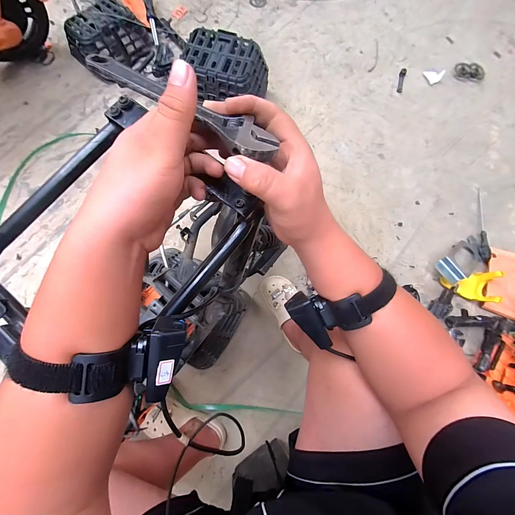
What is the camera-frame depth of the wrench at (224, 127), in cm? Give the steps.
Edge pixels: (85, 63), (278, 145)
Real size across the line of sight ≈ 18.3 cm
Size in the image = sqrt((278 - 85)^2 + (145 - 63)^2) = 210 px
Focal length ≈ 250 px
Distance from the camera = focal length * real size / size in the image = 250 * 18.3 / 210 = 21.8 cm
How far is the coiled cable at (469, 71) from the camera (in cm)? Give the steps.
Edge pixels: (453, 69), (485, 74)
Real size across the line of sight ≈ 14.6 cm
Size in the image = sqrt((485 - 453)^2 + (74 - 69)^2) = 32 px
Distance from the camera = focal length * real size / size in the image = 250 * 14.6 / 32 = 114.1 cm
